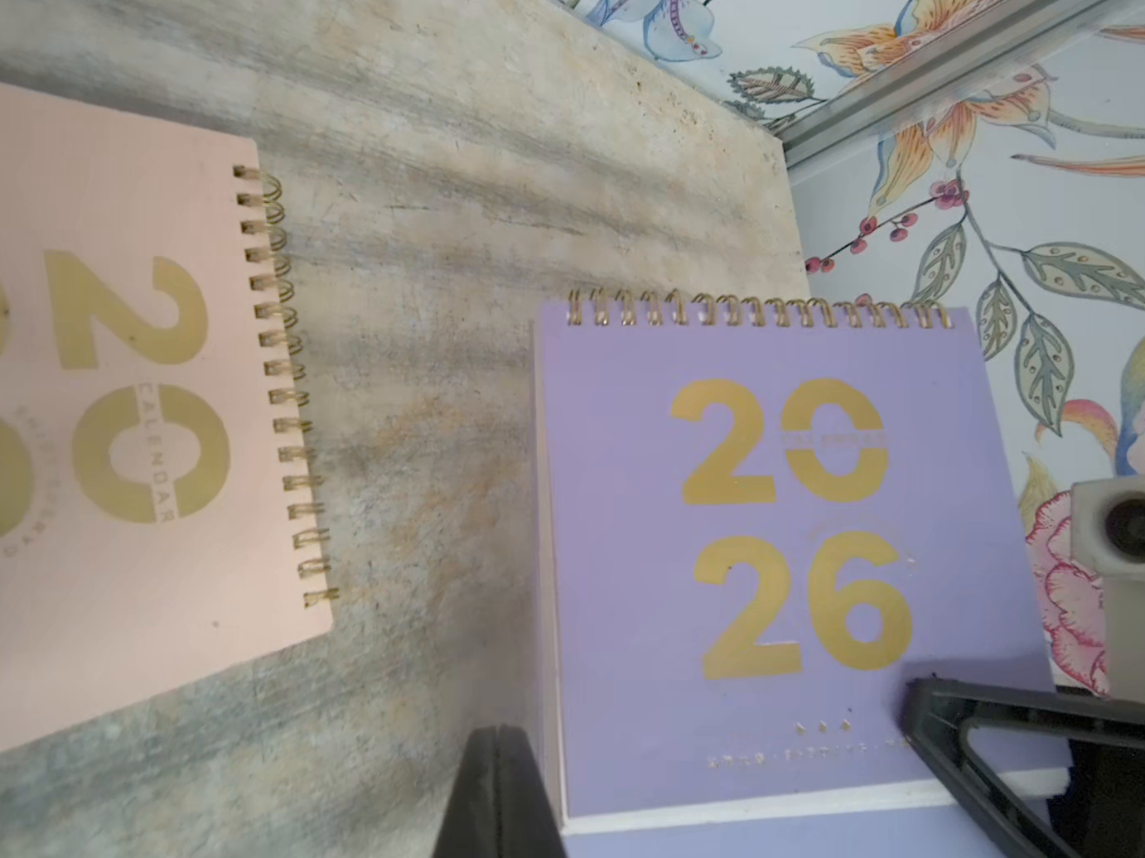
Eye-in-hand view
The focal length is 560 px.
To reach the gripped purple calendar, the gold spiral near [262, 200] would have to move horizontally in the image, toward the right.
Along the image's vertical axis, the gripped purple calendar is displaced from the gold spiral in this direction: down.
